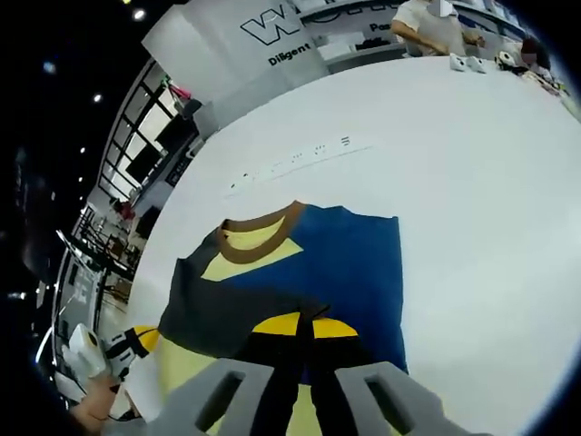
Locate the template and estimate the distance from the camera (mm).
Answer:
(186,368), 176 mm

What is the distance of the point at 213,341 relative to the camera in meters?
0.177

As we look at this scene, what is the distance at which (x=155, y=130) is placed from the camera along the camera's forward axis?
8.605 feet

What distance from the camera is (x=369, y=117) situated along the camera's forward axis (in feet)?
0.946

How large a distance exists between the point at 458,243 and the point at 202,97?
2702 millimetres

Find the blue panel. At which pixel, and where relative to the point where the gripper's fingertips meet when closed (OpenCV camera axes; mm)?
(349, 259), offset (31, -27, 36)

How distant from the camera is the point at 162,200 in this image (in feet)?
5.981

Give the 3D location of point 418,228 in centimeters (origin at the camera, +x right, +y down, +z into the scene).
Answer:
(10.7, 0.1, 15.3)

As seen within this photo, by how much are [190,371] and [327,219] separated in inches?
10.77

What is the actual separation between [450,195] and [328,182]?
152 millimetres

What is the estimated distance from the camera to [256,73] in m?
1.718

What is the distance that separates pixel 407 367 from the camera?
0.094 m

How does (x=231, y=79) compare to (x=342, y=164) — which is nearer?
(x=342, y=164)

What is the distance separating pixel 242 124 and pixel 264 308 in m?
0.737

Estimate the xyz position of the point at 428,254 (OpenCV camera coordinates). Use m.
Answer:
(0.107, 0.023, 0.137)

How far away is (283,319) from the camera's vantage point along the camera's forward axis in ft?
0.321

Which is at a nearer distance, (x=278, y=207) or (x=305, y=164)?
(x=278, y=207)

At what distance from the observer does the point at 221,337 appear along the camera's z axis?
0.176 metres

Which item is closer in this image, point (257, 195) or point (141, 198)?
point (257, 195)
